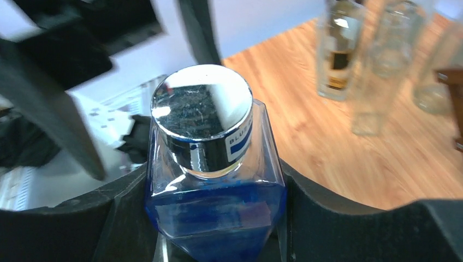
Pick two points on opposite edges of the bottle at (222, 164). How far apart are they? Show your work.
Real span ≈ 5.5 cm
Opposite edges: (148, 159), (280, 168)
Span in the image = √((280 − 148)² + (168 − 159)²) = 132 px
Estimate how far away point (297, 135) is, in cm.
51.1
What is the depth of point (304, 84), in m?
0.576
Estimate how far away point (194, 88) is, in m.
0.079
